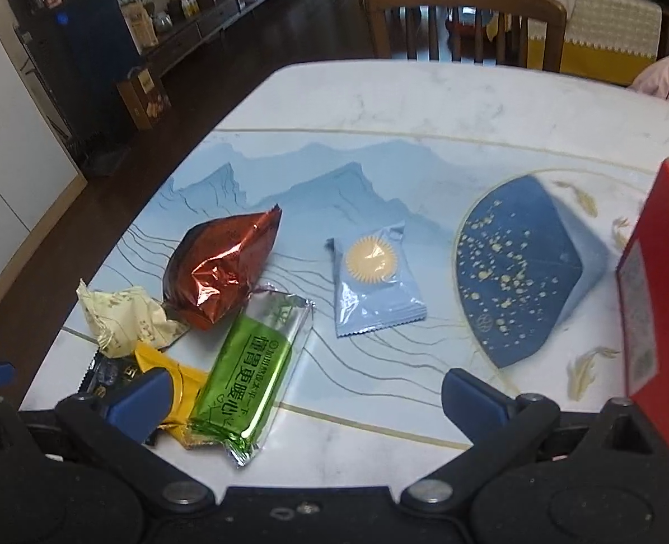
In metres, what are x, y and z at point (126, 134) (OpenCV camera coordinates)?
(-1.145, -0.768, 2.023)

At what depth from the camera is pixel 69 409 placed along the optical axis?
7.3cm

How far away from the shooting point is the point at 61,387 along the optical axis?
0.280m

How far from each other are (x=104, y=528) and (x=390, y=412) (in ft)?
0.701

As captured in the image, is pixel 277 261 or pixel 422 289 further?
pixel 277 261

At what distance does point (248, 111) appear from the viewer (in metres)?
0.490

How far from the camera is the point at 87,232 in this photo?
1600 millimetres

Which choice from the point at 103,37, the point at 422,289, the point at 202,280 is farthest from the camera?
the point at 103,37

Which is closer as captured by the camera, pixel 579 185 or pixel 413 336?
pixel 413 336

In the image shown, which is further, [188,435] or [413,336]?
[413,336]

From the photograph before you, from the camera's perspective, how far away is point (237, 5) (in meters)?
2.735

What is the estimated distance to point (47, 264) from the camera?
1.528m

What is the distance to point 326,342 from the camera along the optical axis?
0.907ft

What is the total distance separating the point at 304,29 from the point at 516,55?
5.505 ft

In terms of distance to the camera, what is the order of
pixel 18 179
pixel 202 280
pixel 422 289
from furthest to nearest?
pixel 18 179
pixel 422 289
pixel 202 280

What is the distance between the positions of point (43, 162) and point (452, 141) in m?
1.921

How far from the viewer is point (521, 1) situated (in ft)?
2.242

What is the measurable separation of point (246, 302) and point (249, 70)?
243.2cm

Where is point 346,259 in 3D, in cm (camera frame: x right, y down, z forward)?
(0.9, -0.9, 29.6)

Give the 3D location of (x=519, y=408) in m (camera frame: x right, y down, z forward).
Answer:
(0.044, 0.032, 0.088)

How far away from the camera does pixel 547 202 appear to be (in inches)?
12.72

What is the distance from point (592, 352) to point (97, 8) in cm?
237.7

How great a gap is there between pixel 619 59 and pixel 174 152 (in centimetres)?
213.3
